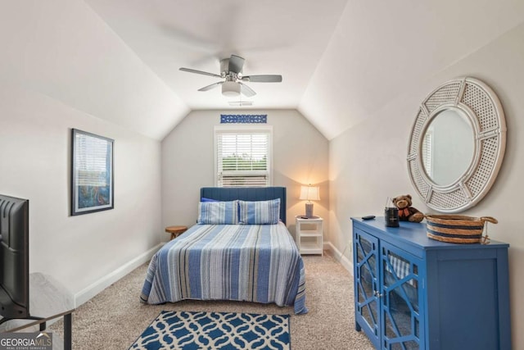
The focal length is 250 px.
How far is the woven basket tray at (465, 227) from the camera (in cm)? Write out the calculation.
Edge pixels: (425, 218), (497, 223)
True span: about 37.2 cm
Apparent span = sqrt((497 - 425)^2 + (223 - 218)^2) = 72 px
Depth = focal length * true span / apparent span = 250 * 37.2 / 72 = 129.2 cm
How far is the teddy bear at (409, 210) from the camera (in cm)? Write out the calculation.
Edge pixels: (404, 194), (416, 222)
True span: about 23.2 cm
Apparent span = sqrt((416 - 404)^2 + (222 - 194)^2) = 30 px
Depth = focal length * true span / apparent span = 250 * 23.2 / 30 = 193.3 cm
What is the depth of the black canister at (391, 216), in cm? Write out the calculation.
Edge pixels: (391, 207), (391, 227)
True span: about 14.4 cm
Apparent span = 227 - 207 = 20 px
Depth = focal length * true span / apparent span = 250 * 14.4 / 20 = 180.0 cm
